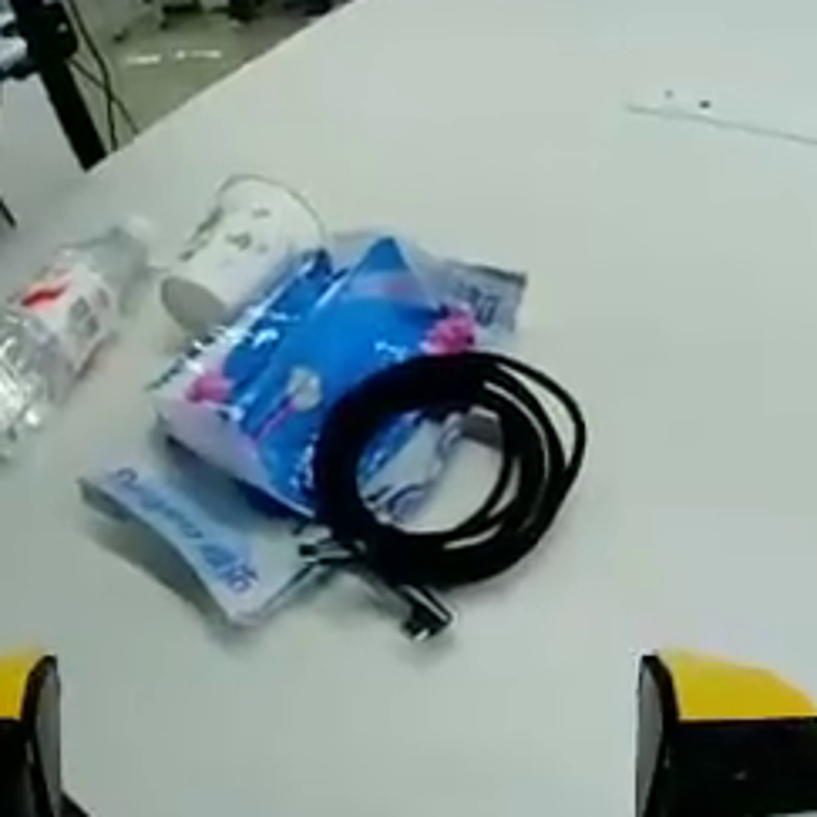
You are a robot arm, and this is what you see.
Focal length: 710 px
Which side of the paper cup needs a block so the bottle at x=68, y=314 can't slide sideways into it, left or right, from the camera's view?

Left

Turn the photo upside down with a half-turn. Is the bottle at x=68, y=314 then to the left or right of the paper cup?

Right

